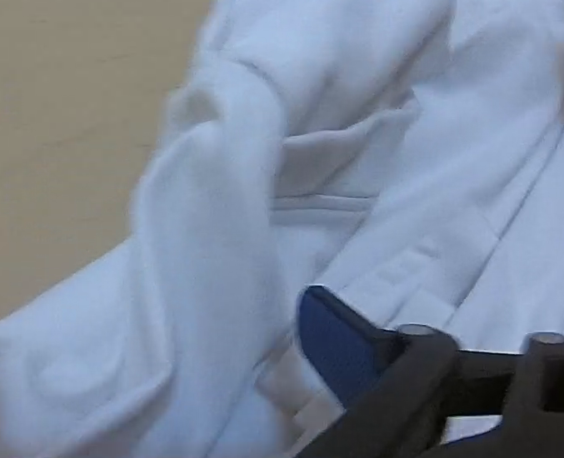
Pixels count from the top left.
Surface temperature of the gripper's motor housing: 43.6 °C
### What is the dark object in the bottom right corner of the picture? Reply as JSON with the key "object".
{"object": "robot gripper"}

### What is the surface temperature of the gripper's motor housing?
43.6 °C

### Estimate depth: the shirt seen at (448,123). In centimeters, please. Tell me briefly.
The depth of the shirt seen at (448,123) is 19.9cm.

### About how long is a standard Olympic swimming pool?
50 metres

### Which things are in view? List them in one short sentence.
A white garment, a plain tan surface and part of a black gripper with a blue pad are in view.

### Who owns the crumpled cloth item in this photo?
The photo doesn't show who owns it, so I can't tell.

